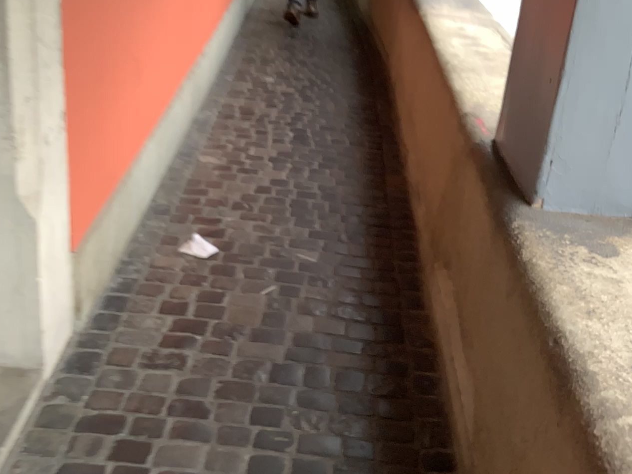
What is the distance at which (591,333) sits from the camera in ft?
4.51

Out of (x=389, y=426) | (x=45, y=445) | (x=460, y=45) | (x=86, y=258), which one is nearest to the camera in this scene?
(x=45, y=445)

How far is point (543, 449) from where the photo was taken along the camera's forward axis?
135cm

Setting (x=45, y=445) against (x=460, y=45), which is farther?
(x=460, y=45)

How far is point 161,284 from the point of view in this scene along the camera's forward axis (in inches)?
105

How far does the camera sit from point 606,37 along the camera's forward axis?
1689 mm

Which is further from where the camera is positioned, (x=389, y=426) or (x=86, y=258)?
(x=86, y=258)

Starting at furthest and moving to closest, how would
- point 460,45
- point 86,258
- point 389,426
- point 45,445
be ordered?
1. point 460,45
2. point 86,258
3. point 389,426
4. point 45,445

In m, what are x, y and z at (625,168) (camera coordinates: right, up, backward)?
(0.71, 0.16, -1.82)

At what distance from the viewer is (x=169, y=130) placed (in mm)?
3495

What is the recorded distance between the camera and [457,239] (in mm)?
2424

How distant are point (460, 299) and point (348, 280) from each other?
24.5 inches

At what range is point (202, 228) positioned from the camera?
10.1 ft

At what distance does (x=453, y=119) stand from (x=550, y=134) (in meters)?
1.00

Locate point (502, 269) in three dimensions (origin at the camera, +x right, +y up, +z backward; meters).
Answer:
(0.43, -0.07, -1.82)

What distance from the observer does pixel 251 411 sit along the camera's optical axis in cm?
209

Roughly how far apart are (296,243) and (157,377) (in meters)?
1.00

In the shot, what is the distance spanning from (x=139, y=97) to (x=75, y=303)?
2.79ft

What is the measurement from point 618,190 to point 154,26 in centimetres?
183

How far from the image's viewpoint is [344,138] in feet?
13.9

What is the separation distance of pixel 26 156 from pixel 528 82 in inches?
47.7

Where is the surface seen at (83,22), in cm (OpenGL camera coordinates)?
(-59, 54, -206)
